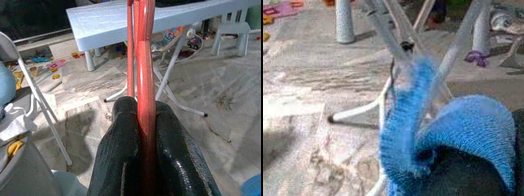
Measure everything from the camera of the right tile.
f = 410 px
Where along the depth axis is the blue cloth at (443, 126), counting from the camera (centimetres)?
Close to 7.4 cm.
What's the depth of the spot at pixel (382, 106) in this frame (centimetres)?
Close to 125.9 cm.
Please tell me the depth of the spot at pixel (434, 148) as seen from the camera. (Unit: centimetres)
Estimated at 7.3 cm.
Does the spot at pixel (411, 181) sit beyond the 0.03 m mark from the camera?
Yes
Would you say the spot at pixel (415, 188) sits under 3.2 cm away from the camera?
No
